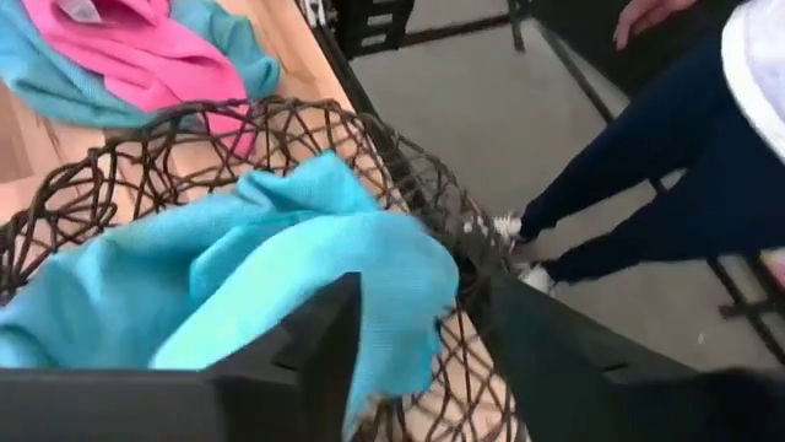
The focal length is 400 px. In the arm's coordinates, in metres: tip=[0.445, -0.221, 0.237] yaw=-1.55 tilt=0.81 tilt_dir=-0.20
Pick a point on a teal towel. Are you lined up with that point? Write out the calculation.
Teal towel: pixel (61, 90)
Where the gripper would land, going straight down: (343, 367)
Gap right in the picture ≈ -0.246 m
Gap up in the picture ≈ 0.207 m
Picture right, in the arm's axes = (cos(yaw), sin(yaw)) = (cos(-1.55), sin(-1.55)) = (0.021, -1.000)
Picture up, in the arm's axes = (-sin(yaw), cos(yaw)) = (1.000, 0.021)
Move = gap right × picture right + gap up × picture up = -0.246 × (0.021, -1.000) + 0.207 × (1.000, 0.021) = (0.202, 0.250) m
Goal = tip + move = (0.445, -0.221) + (0.202, 0.250) = (0.647, 0.029) m
Distance to move = √(0.202² + 0.250²) = 0.321 m
Lined up (within 0.02 m)? 0.321 ≥ 0.02, so no
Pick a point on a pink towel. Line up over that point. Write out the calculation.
Pink towel: pixel (162, 68)
Where the gripper would land, going straight down: (343, 367)
Gap right in the picture ≈ -0.172 m
Gap up in the picture ≈ 0.234 m
Picture right, in the arm's axes = (cos(yaw), sin(yaw)) = (cos(-1.55), sin(-1.55)) = (0.021, -1.000)
Picture up, in the arm's axes = (-sin(yaw), cos(yaw)) = (1.000, 0.021)
Move = gap right × picture right + gap up × picture up = -0.172 × (0.021, -1.000) + 0.234 × (1.000, 0.021) = (0.230, 0.177) m
Goal = tip + move = (0.445, -0.221) + (0.230, 0.177) = (0.675, -0.044) m
Distance to move = √(0.230² + 0.177²) = 0.290 m
Lined up to begin with (within 0.02 m)? 0.290 ≥ 0.02, so no
